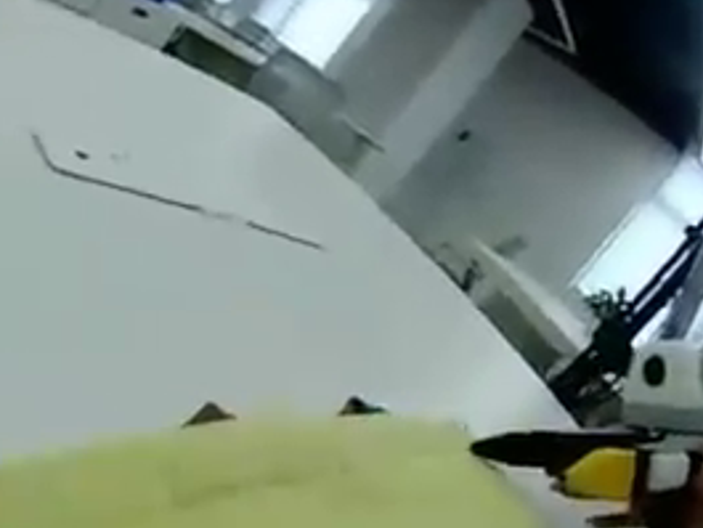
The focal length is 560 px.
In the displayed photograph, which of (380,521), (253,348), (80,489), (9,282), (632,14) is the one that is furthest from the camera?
(632,14)

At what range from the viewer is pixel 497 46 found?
461.7 cm

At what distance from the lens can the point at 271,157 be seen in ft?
2.51

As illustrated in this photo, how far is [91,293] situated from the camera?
9.35 inches

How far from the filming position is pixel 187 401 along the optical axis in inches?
8.81

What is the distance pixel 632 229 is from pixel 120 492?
5087 mm

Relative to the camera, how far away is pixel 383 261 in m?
0.71

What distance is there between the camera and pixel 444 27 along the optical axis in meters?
4.34

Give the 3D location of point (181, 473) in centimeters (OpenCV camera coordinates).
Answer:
(-5.9, 7.4, 18.1)

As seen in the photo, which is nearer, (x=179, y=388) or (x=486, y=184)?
(x=179, y=388)

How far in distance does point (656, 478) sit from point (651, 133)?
518.9 cm

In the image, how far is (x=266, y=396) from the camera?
0.27m

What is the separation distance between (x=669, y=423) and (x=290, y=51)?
2.75m

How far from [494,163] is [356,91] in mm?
1449

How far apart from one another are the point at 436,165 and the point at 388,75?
1.14 metres

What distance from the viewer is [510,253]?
11.652ft

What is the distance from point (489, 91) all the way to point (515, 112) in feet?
1.14

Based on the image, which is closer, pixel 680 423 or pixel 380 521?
pixel 380 521

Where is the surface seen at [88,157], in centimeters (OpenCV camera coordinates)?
(-17.8, -7.9, 35.3)

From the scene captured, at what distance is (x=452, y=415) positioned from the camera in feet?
1.45

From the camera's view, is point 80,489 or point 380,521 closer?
point 80,489

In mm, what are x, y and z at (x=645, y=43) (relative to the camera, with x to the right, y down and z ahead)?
(2506, -1856, 3911)

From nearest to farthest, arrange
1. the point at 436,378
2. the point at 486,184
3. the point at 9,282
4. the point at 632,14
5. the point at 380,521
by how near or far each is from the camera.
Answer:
the point at 9,282, the point at 380,521, the point at 436,378, the point at 632,14, the point at 486,184
